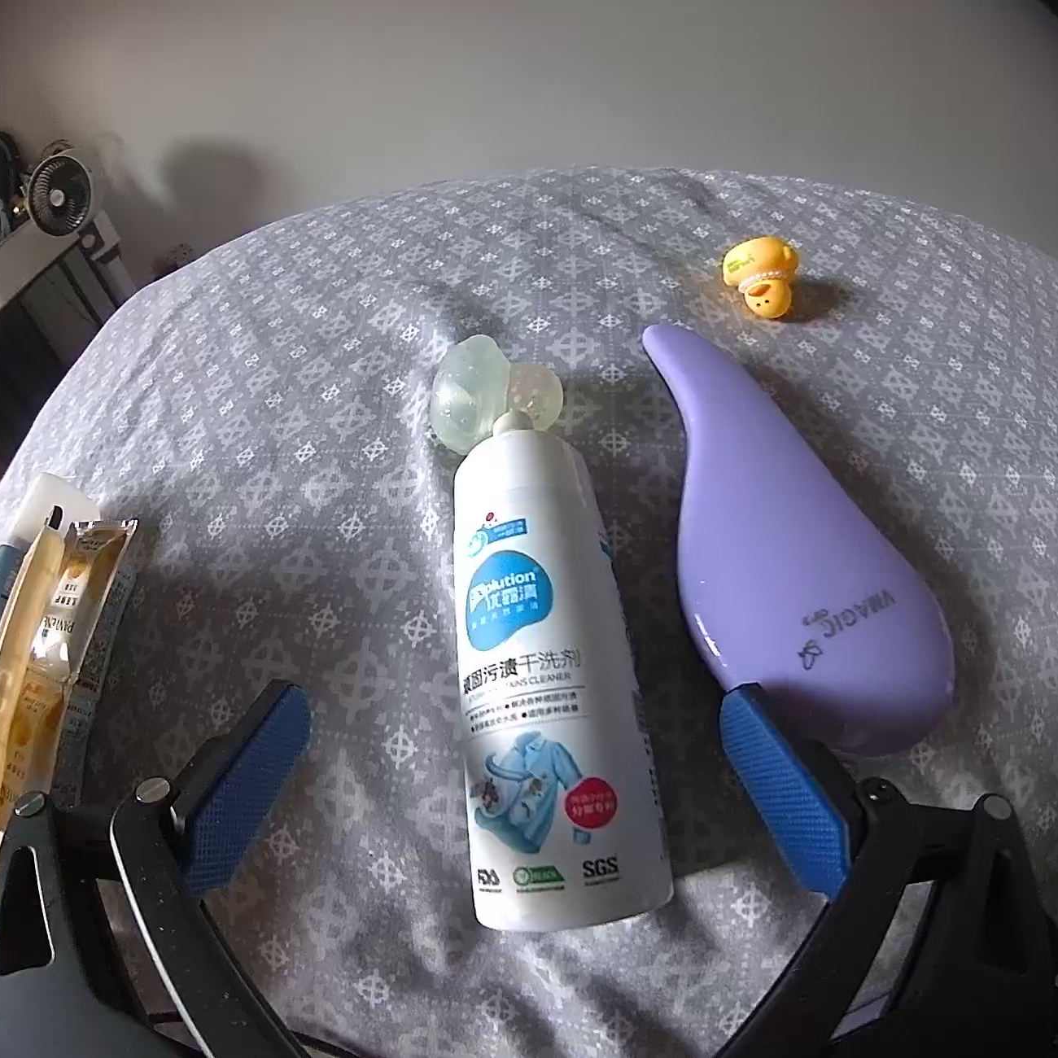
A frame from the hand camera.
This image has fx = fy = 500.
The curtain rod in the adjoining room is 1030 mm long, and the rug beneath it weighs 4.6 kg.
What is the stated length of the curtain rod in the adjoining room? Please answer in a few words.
It is 1030 mm.
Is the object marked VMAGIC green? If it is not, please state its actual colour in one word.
Purple
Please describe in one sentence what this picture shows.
A gripper with two blue-padded jaws is positioned over a table covered with a patterned grey cloth, on which lie a white cleaner bottle, a hairbrush, a toy duck, a translucent lumpy object and some packets.
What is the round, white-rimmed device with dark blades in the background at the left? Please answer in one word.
Fan
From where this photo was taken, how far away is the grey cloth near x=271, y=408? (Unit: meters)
0.231 meters
